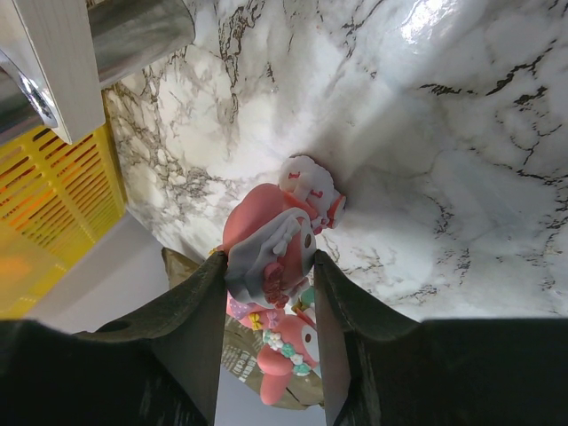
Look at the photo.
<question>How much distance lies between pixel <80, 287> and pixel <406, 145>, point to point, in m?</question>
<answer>I get 0.566 m.</answer>
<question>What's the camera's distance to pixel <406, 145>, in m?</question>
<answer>About 0.114 m from the camera.</answer>
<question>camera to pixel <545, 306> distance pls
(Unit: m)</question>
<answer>I'd say 0.122 m.</answer>
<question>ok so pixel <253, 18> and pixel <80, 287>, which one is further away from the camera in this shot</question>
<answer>Pixel <80, 287>, it's more distant.</answer>
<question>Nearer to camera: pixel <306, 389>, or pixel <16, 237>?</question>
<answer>pixel <16, 237></answer>
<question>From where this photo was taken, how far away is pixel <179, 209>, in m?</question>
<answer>Pixel <179, 209> sits about 0.348 m away.</answer>
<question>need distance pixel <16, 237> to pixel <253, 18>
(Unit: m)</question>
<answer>Estimated: 0.293 m.</answer>
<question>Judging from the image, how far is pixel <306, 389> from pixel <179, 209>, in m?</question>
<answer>Around 0.248 m, point to point.</answer>
